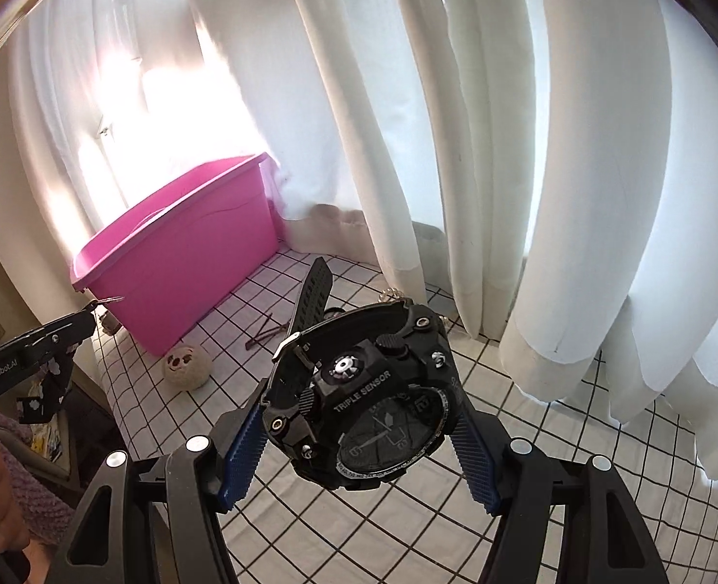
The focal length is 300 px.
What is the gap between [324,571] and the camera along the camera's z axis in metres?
0.167

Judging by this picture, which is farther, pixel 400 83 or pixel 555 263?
pixel 400 83

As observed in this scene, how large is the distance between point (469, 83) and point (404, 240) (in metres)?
0.171

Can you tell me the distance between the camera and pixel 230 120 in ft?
1.396

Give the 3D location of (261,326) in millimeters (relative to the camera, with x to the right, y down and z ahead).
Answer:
(-137, 47, 403)

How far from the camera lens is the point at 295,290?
44.9cm

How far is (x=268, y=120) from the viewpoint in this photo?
0.371 metres

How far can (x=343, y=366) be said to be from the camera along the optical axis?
0.260ft

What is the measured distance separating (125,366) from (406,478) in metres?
0.473

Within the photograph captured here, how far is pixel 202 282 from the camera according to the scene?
41.9 cm

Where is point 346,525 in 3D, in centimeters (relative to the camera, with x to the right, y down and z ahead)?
(-1.1, 19.8, 19.9)

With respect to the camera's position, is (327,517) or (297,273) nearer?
(327,517)

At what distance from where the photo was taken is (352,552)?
0.588 ft

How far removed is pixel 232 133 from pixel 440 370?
552 mm

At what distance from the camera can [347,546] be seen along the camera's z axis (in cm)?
18.4

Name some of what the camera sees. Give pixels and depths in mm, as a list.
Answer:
- brown hair clip [263, 337]: 381 mm
- chunky black watch [377, 412]: 76 mm

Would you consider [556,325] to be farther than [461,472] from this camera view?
No

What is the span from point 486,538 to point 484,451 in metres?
0.196
